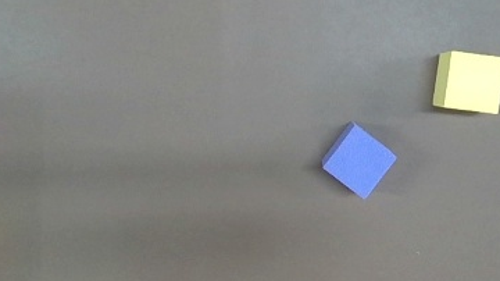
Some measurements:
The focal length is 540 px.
<question>Quick check: width of the purple block at pixel (x=359, y=160)? Roughly is fine. Reply in plain English.</question>
<answer>Roughly 0.07 metres.</answer>
<question>Give an estimate of the distance between the yellow block at pixel (x=470, y=81) and the purple block at pixel (x=359, y=160). Roughly is fine. Reply in plain English.</question>
<answer>0.15 metres or so.</answer>
